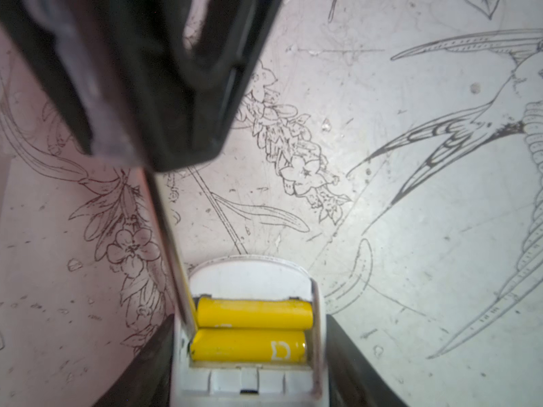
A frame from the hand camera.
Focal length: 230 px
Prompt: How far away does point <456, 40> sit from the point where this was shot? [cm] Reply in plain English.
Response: Point <456, 40> has a depth from the camera of 12.7 cm.

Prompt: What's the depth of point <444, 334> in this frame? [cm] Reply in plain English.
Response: The distance from the camera to point <444, 334> is 10.6 cm.

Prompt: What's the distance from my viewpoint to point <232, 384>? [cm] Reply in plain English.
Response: The depth of point <232, 384> is 8.0 cm.

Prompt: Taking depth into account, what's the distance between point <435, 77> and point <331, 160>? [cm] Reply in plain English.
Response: Measured in 3D, the distance from point <435, 77> to point <331, 160> is 6.8 cm.

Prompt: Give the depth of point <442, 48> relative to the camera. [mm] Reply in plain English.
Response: The depth of point <442, 48> is 125 mm.

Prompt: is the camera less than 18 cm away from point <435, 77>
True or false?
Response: true

